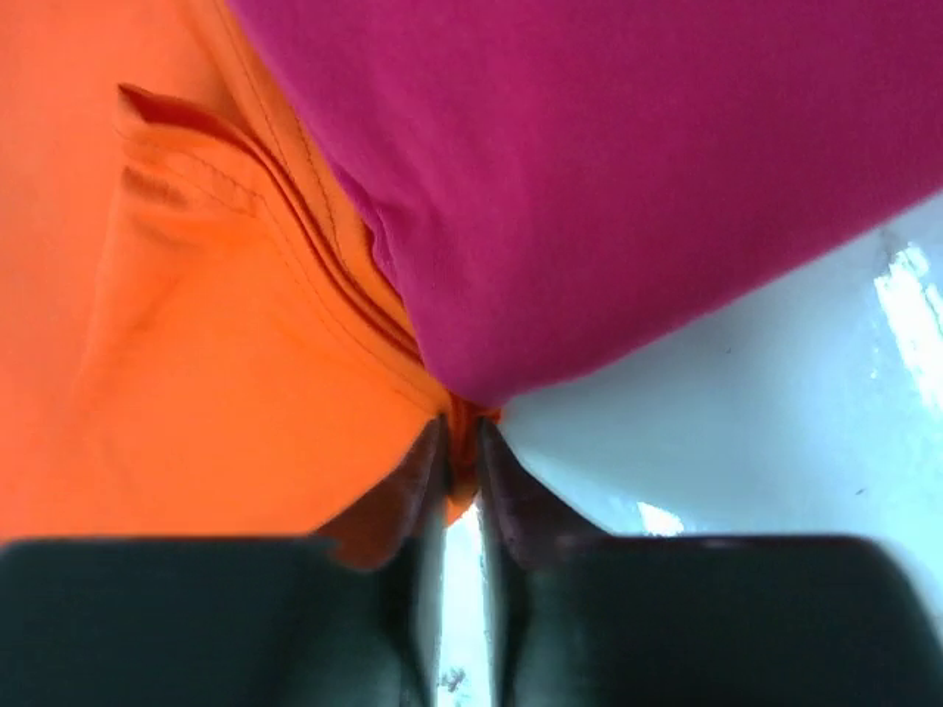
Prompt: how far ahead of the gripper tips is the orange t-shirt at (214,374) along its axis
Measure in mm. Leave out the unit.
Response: 40

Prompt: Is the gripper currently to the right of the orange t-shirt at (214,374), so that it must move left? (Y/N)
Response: Y.

